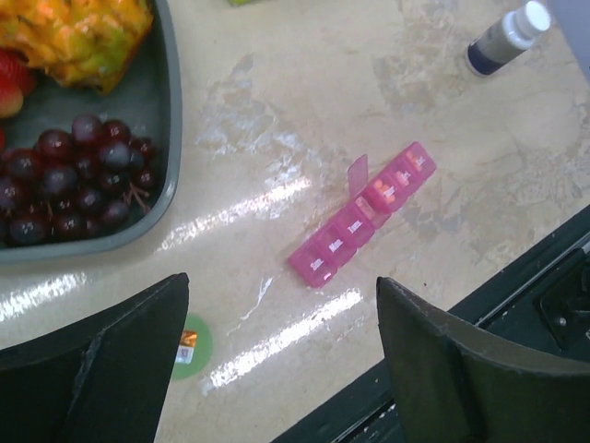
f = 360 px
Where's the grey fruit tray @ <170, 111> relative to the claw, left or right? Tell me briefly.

For alignment with the grey fruit tray @ <170, 111>, the direction of travel is left.

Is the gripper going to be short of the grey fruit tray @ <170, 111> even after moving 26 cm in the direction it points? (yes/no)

no

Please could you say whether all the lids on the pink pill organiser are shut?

No, one of its lids is standing open.

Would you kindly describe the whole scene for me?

The photo looks down on a pale, shiny surface with a grey tray of fruit at the upper left, including dark grapes and something yellow and orange. A pink pill organiser lies near the middle, with a small white-capped bottle at the upper right and a round green object at the lower left. Two dark gripper fingers reach in from the bottom.

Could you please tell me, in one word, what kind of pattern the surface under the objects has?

Marbled.

